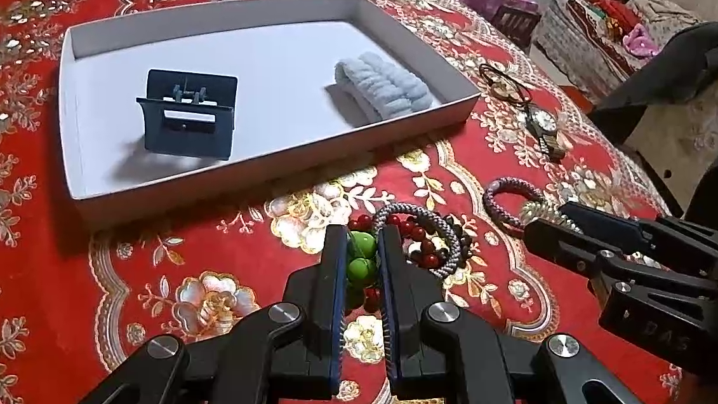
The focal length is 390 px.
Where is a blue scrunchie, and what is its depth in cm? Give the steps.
Pixel: (382, 86)
Edges: (358, 107), (405, 68)
Apparent size = √((405 − 358)² + (107 − 68)²) = 61 px
True size ≈ 5.2 cm
Distance from the camera = focal length × true size ÷ apparent size = 390 × 5.2 ÷ 61 = 33.2 cm
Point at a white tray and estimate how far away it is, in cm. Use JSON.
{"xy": [80, 117], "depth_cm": 24.9}
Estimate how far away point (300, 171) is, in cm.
27.1
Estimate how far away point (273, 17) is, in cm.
40.7
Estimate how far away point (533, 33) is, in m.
2.842
